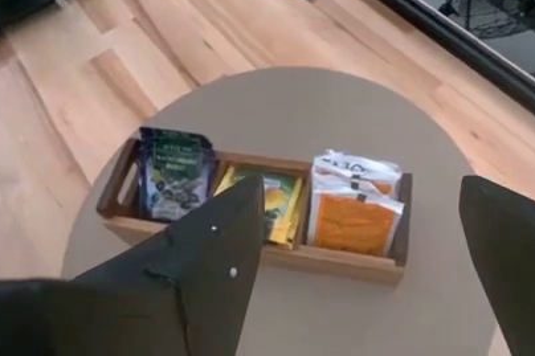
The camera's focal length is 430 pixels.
In image space, the end effector points at the brown wooden tray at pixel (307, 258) after moving down.
The TCP must translate sideways to align with the brown wooden tray, by 2.5 cm left.
The approach-axis offset between the TCP and the brown wooden tray is 17.2 cm.
